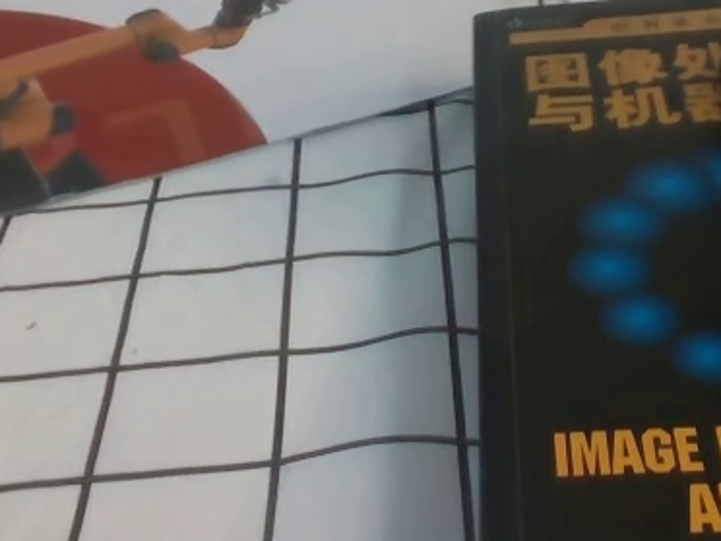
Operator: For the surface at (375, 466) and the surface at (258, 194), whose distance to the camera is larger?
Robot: the surface at (258, 194)
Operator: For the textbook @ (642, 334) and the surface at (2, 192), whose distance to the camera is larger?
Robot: the surface at (2, 192)
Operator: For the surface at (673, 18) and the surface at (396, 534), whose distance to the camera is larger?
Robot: the surface at (673, 18)
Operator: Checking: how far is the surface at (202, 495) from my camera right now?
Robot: 29.5 centimetres
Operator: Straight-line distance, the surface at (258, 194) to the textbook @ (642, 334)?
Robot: 16.0 centimetres
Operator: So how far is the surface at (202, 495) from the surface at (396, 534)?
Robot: 5.1 centimetres
